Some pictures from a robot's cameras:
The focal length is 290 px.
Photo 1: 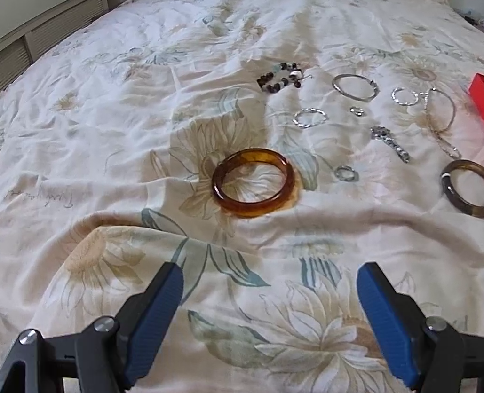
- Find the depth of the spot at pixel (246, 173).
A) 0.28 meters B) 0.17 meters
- A) 0.28 meters
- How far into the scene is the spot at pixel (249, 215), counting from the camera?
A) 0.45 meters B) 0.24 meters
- B) 0.24 meters
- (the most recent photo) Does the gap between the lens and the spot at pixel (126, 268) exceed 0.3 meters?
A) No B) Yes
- A) No
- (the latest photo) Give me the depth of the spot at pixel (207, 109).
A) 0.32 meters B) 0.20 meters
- A) 0.32 meters
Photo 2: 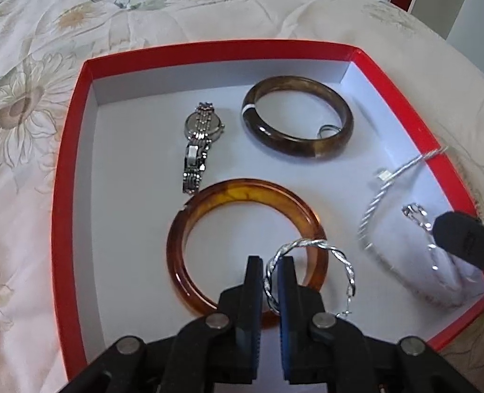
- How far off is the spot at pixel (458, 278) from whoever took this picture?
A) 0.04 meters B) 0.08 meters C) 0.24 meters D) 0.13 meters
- D) 0.13 meters
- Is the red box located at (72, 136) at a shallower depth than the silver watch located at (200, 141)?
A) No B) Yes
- B) Yes
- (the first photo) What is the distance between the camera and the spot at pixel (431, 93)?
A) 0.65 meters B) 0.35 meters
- B) 0.35 meters
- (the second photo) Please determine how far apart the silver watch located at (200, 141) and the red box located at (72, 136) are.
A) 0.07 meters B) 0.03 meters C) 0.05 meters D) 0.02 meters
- A) 0.07 meters
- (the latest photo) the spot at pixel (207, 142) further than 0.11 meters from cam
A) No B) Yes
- B) Yes
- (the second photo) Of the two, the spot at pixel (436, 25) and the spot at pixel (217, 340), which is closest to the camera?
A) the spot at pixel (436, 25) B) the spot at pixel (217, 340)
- B) the spot at pixel (217, 340)
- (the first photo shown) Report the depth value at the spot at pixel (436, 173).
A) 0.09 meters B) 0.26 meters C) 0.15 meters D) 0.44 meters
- B) 0.26 meters
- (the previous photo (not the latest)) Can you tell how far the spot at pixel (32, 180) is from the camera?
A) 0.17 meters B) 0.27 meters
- B) 0.27 meters
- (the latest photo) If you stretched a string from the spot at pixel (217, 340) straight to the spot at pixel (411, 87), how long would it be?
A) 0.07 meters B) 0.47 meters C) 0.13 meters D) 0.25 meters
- D) 0.25 meters
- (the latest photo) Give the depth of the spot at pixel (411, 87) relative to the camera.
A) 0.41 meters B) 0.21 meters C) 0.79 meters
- B) 0.21 meters
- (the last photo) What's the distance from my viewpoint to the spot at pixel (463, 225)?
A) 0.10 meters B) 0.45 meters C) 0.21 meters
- A) 0.10 meters
